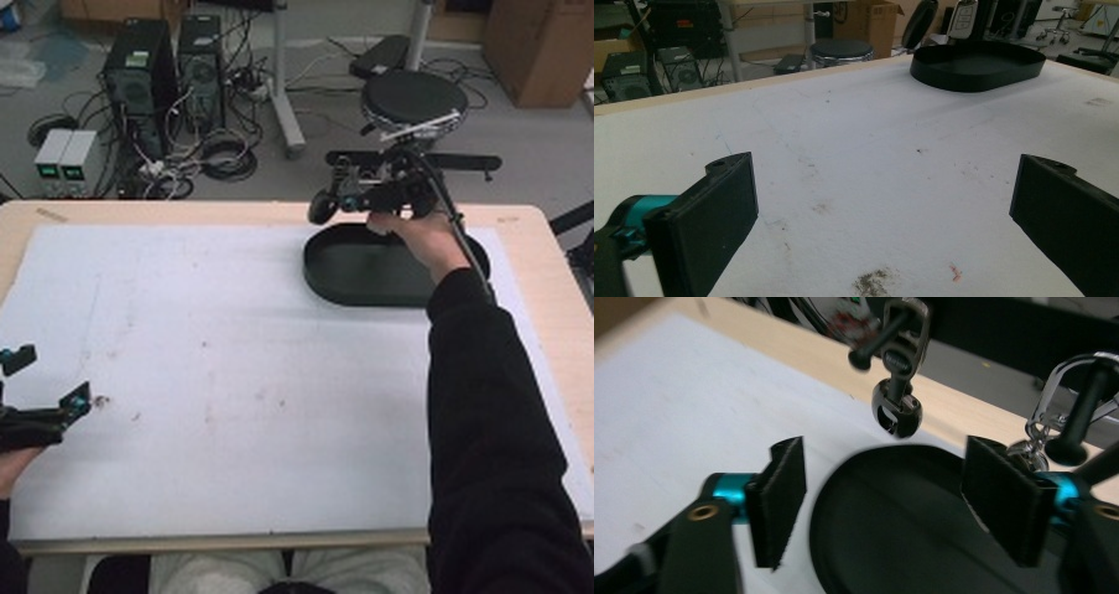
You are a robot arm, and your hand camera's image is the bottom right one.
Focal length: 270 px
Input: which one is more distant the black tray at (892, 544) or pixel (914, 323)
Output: the black tray at (892, 544)
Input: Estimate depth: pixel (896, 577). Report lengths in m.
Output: 0.220 m
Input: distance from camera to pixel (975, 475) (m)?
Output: 0.096 m
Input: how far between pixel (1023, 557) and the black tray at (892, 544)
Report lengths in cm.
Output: 17.2 cm
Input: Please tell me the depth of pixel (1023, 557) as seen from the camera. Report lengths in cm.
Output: 7.1 cm
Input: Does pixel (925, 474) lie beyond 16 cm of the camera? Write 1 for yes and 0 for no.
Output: 1
